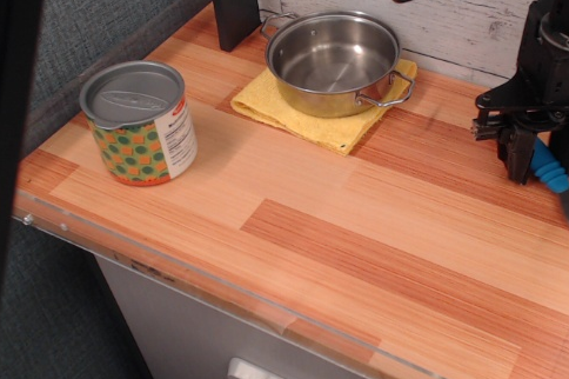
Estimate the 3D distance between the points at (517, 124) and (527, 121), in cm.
0.6
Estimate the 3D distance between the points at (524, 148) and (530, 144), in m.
0.005
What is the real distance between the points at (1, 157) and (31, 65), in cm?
2.0
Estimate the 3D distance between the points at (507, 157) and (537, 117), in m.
0.042
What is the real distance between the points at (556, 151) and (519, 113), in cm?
6.4
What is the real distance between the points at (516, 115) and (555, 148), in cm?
6.6
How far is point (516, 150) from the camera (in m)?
0.437
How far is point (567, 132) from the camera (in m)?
0.463
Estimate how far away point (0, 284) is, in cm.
16.1
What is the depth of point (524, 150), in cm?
43.9
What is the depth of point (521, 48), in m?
0.440
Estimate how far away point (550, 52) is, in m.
0.402
